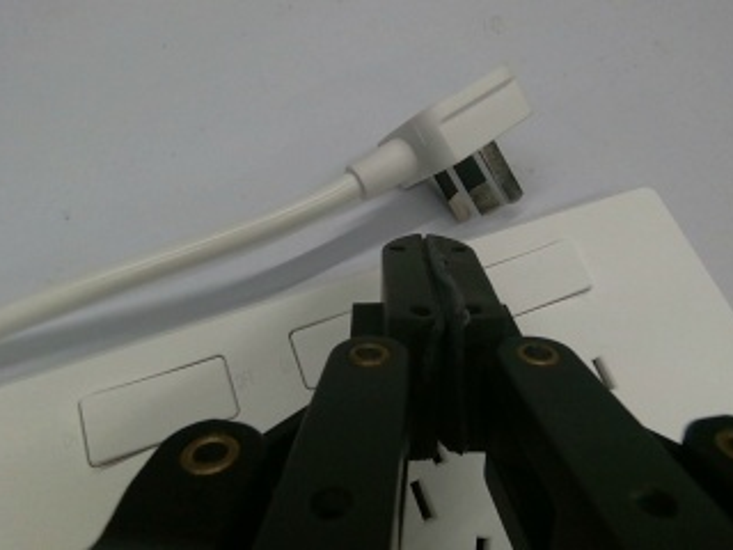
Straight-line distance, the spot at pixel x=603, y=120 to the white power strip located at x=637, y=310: 0.086 meters.
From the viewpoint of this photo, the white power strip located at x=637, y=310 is 0.118 meters away.
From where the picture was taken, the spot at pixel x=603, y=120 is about 0.173 meters away.
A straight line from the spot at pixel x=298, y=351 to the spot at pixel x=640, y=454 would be 0.072 meters long.
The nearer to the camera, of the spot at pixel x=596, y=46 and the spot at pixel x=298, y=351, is the spot at pixel x=298, y=351.
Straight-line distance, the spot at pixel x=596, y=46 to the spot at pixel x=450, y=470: 0.169 meters.
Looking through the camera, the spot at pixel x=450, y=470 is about 0.102 meters away.
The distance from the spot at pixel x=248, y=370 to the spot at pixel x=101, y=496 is 0.035 meters.
